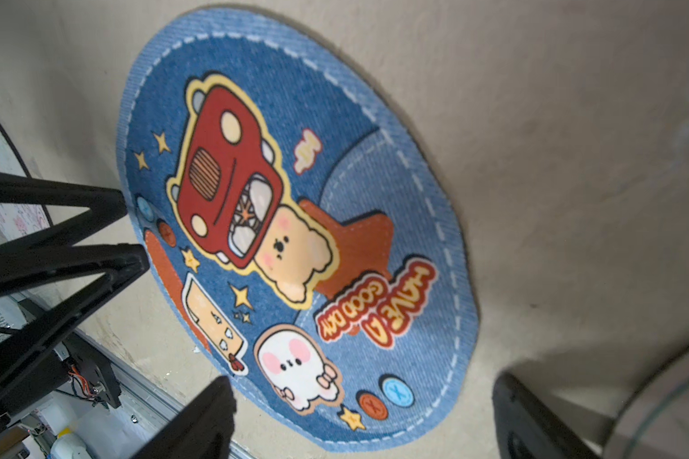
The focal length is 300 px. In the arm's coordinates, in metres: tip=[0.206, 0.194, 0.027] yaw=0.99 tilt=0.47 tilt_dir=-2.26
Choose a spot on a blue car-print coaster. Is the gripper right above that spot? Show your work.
Blue car-print coaster: at (293, 217)
Going straight down, the gripper lands at: (391, 351)
Error right in the picture ≈ -0.039 m
Error up in the picture ≈ 0.043 m
Picture right, in the arm's axes = (cos(yaw), sin(yaw)) = (cos(0.99), sin(0.99)) = (0.549, 0.836)
Picture up, in the arm's axes = (-sin(yaw), cos(yaw)) = (-0.836, 0.549)
Move = error right × picture right + error up × picture up = -0.039 × (0.549, 0.836) + 0.043 × (-0.836, 0.549) = (-0.057, -0.009) m
Goal = tip + move = (0.206, 0.194) + (-0.057, -0.009) = (0.149, 0.185) m
Distance to move = √((-0.057)² + (-0.009)²) = 0.058 m
Lined up (within 0.02 m)? 0.058 ≥ 0.02, so no
